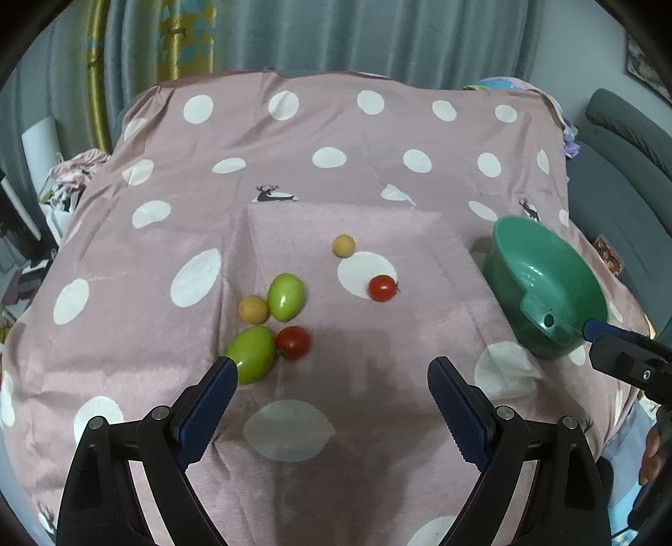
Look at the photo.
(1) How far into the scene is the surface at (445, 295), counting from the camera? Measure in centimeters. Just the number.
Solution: 26.4
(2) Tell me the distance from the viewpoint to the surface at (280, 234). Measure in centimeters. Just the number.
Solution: 30.1
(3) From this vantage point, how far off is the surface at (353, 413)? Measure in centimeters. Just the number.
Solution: 18.6
